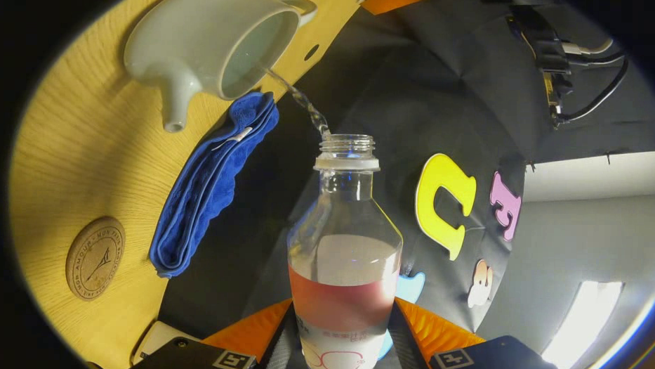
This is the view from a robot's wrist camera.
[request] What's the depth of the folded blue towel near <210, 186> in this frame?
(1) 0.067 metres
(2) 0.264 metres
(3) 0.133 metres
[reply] (2) 0.264 metres
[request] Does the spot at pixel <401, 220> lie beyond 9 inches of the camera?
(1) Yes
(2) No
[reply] (1) Yes
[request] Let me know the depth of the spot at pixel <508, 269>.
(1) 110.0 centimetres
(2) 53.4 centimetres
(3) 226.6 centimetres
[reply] (1) 110.0 centimetres
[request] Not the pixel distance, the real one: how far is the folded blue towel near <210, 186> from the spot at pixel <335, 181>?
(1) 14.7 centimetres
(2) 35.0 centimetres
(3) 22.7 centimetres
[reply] (3) 22.7 centimetres
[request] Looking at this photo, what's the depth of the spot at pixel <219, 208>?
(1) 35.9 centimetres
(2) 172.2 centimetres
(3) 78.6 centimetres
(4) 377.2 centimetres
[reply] (1) 35.9 centimetres
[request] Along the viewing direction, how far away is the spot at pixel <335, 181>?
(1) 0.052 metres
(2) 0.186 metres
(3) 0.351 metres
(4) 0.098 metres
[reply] (4) 0.098 metres
